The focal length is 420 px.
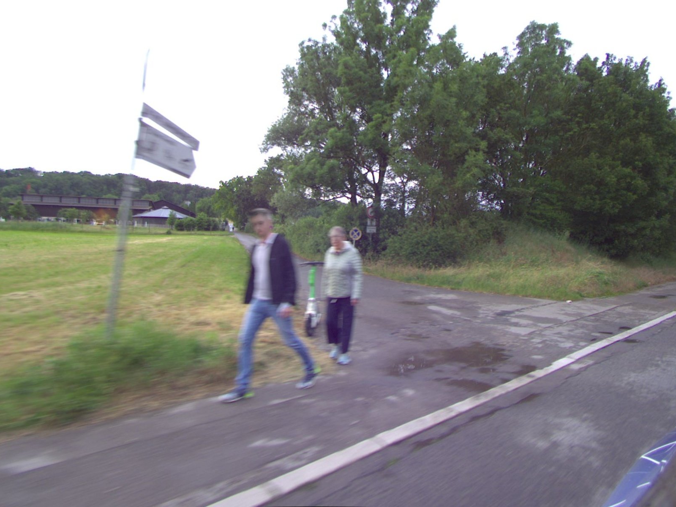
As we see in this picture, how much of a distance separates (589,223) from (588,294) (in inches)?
371

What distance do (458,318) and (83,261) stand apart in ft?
51.7

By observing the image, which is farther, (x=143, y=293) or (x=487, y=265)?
(x=487, y=265)

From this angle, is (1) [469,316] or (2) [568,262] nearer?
(1) [469,316]

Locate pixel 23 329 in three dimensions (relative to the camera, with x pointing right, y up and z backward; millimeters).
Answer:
(-4537, -1063, -5855)

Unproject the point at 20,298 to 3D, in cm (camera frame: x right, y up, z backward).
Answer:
(-650, -89, -828)

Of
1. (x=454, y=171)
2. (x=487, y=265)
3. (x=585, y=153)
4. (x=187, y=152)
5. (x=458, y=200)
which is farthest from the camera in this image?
(x=585, y=153)

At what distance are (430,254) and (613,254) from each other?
10582 millimetres

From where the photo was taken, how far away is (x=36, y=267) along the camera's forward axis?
14.1m

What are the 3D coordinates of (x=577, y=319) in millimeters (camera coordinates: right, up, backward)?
(4940, -1308, -8949)

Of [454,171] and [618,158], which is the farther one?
[618,158]

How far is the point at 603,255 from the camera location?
19114 mm

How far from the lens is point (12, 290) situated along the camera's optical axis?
30.1ft

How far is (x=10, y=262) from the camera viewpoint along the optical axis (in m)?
16.1

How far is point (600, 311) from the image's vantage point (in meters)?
10.1

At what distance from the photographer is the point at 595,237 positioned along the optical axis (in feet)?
69.9

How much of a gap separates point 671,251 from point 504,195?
1460 cm

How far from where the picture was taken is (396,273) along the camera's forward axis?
16354 mm

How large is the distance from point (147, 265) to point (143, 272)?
2.20m

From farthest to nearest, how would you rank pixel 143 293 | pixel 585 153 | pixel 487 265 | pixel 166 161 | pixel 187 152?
pixel 585 153 > pixel 487 265 > pixel 143 293 > pixel 187 152 > pixel 166 161

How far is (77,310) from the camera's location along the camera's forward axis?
7398 millimetres

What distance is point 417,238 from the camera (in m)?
16.5

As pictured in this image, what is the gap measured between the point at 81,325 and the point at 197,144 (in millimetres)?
3339
